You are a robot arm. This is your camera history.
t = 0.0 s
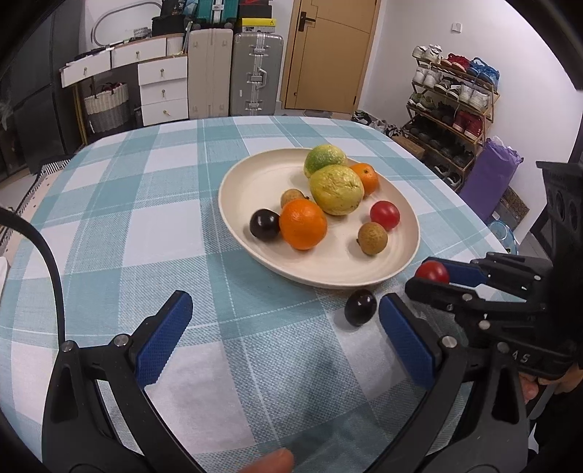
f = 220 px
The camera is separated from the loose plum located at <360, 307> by 13.7 cm.
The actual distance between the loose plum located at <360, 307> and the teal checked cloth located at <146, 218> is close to 20.8 cm.
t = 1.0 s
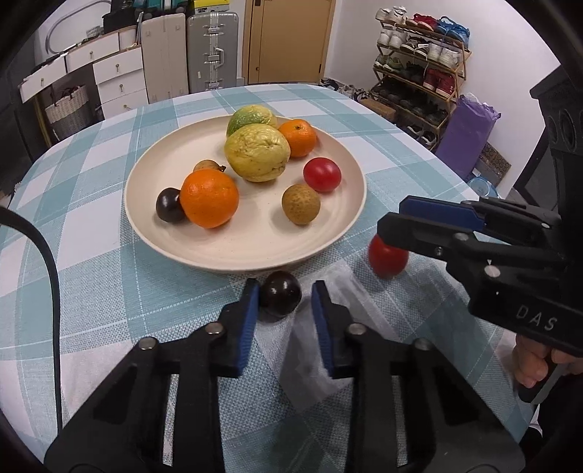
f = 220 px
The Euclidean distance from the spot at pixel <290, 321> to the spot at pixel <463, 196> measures 27.9 cm.
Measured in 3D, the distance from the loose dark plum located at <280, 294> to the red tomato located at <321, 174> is 10.3 cm.
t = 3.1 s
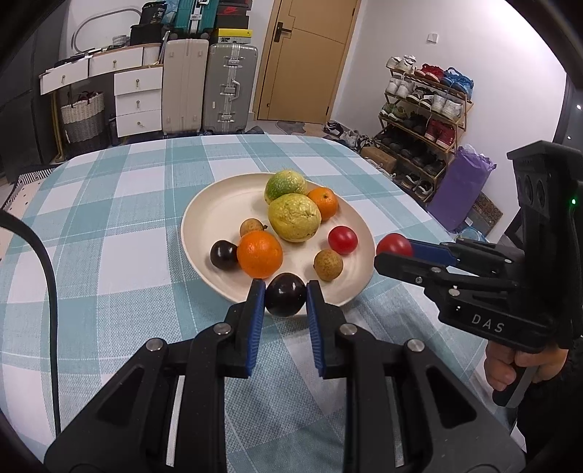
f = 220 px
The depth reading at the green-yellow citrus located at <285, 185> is 24.3 cm.
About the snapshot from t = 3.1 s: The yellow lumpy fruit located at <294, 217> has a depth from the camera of 20.6 cm.
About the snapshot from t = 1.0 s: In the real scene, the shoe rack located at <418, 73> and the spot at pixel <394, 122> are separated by 44.9 cm, point to point.
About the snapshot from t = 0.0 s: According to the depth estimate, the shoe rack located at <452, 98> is 98.9 cm from the camera.
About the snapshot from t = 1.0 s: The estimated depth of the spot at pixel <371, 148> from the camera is 26.6 cm.
